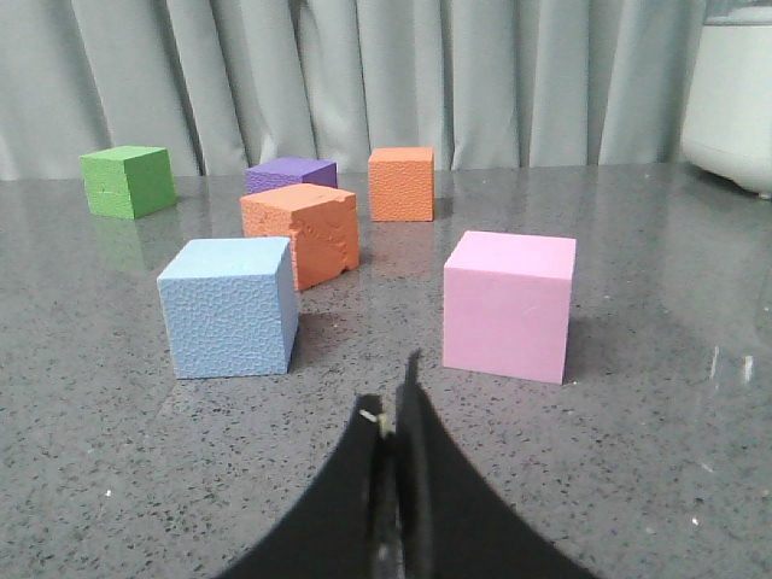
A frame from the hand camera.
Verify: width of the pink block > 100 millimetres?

nope

